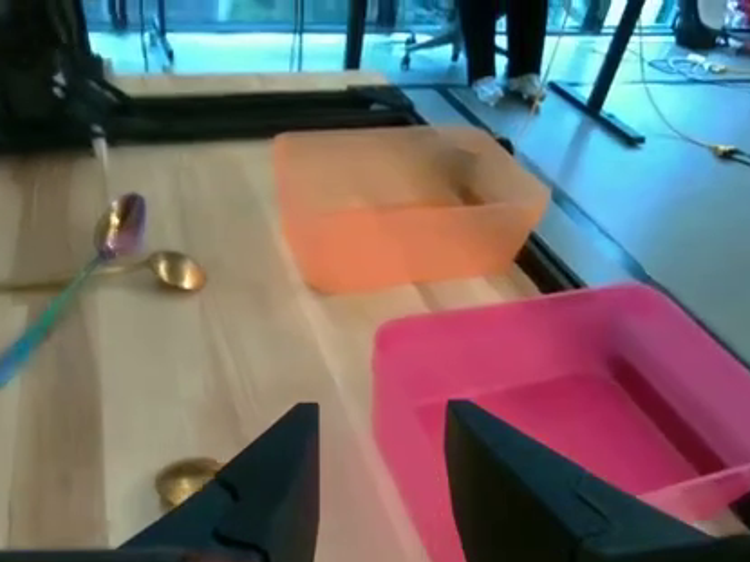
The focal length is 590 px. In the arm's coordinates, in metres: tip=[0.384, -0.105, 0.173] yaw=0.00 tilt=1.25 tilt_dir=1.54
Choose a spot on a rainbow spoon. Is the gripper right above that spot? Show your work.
Rainbow spoon: at (111, 226)
Spot straight below the gripper: below the image
Offset right in the image: about -0.157 m
Offset up in the image: about 0.302 m
Image right, in the arm's axes = (cos(yaw), sin(yaw)) = (cos(0.00), sin(0.00)) = (1.000, 0.000)
Image up, in the arm's axes = (-sin(yaw), cos(yaw)) = (0.000, 1.000)
Move = offset right * image right + offset up * image up = -0.157 * (1.000, 0.000) + 0.302 * (0.000, 1.000) = (-0.157, 0.302) m
New position = tip + move = (0.384, -0.105) + (-0.157, 0.302) = (0.227, 0.197) m
Length of the move = sqrt((-0.157)^2 + 0.302^2) = 0.340 m
Lined up (within 0.02 m)? 0.340 >= 0.02, so no
